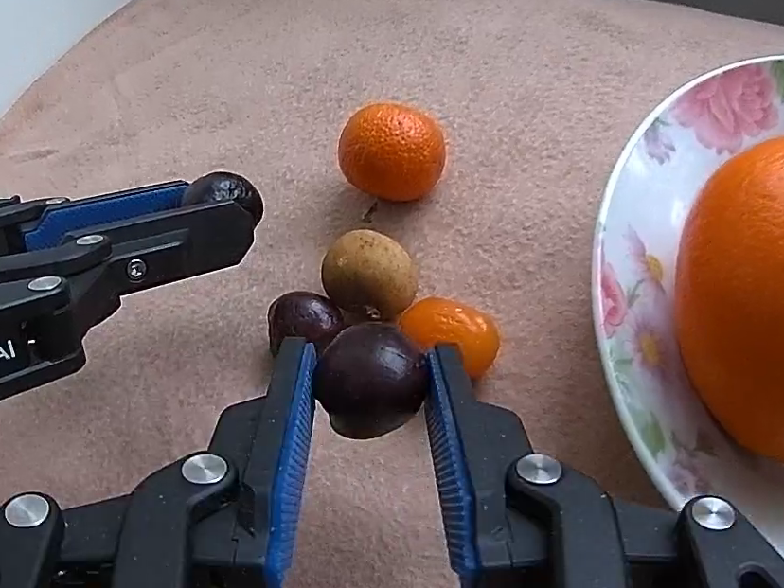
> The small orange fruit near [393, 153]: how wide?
The real-world width of the small orange fruit near [393, 153] is close to 37 mm.
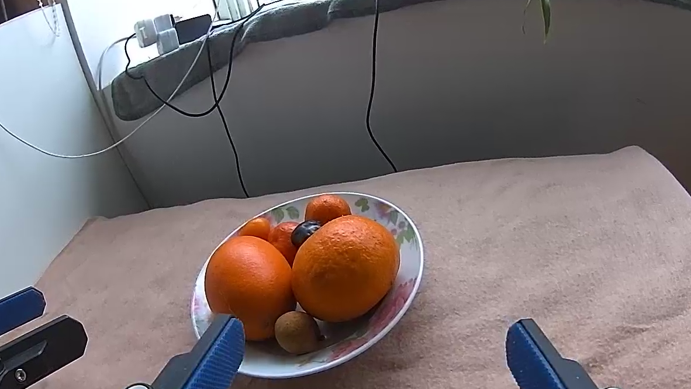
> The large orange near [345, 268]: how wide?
The real-world width of the large orange near [345, 268] is close to 69 mm.
